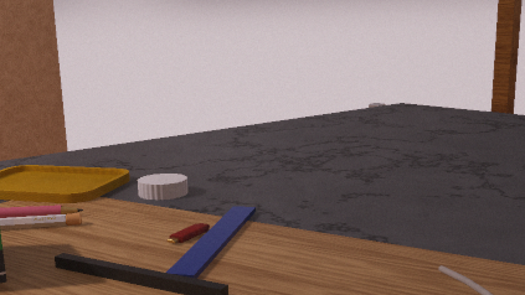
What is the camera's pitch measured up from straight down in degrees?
79
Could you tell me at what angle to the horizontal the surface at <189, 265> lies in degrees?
0
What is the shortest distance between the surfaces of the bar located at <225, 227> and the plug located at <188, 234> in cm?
0.3
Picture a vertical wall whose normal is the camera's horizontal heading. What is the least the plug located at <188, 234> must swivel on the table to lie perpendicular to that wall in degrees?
30
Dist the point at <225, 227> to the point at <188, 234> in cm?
3.6
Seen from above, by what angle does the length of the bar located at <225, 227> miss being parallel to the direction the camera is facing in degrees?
13
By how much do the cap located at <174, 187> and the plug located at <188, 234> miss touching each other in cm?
11.2
